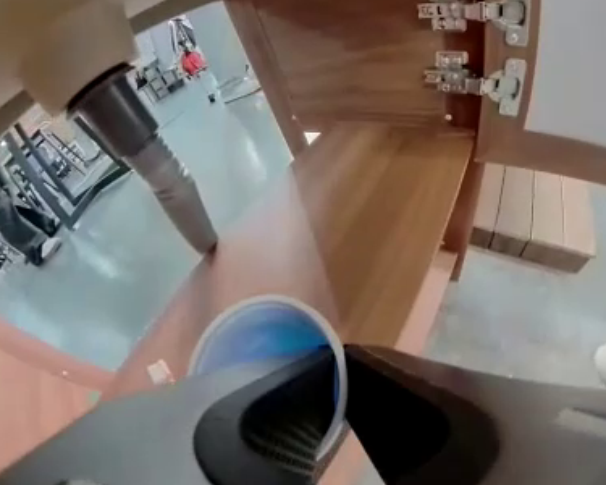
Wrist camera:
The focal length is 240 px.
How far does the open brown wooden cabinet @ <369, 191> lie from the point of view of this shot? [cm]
Approx. 24.4 centimetres
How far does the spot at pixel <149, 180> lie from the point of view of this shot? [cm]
Approx. 17.3 centimetres
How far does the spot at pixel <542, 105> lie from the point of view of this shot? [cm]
Approx. 15.3 centimetres
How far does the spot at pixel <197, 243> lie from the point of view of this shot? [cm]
Approx. 26.1 centimetres
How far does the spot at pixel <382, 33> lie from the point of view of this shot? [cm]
Approx. 21.9 centimetres
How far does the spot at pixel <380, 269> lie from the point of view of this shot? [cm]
Approx. 18.8 centimetres
